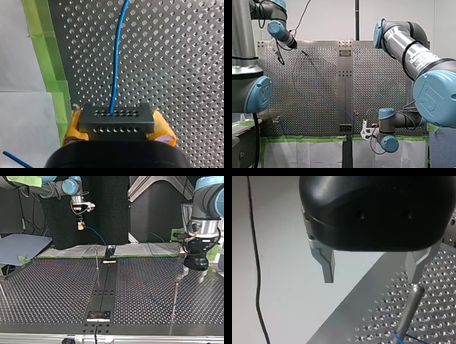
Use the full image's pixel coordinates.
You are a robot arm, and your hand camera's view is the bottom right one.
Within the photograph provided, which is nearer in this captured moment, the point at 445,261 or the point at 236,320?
the point at 236,320

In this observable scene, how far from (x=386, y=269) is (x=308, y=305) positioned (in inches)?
6.37

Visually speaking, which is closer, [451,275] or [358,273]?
[451,275]

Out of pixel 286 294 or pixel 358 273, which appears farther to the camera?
pixel 358 273

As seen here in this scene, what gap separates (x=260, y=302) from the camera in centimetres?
37.9

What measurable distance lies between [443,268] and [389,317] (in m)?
0.16

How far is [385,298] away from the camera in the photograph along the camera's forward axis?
367mm

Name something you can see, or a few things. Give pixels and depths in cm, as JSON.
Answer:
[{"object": "post", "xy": [408, 312], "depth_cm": 21.4}]

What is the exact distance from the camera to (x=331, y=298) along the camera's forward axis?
40.1 cm

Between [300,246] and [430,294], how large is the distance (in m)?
0.30

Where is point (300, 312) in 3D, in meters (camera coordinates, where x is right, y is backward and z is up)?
(-0.075, -0.369, -0.090)

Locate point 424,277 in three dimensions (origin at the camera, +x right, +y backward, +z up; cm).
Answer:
(15.5, -39.9, -3.3)

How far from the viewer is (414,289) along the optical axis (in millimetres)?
190

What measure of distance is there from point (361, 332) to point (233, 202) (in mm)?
528

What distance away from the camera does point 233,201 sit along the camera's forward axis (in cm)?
62.5

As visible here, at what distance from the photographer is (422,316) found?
341 mm

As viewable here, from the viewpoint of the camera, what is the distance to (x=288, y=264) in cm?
46.3

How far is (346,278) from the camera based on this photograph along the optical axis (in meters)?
0.44
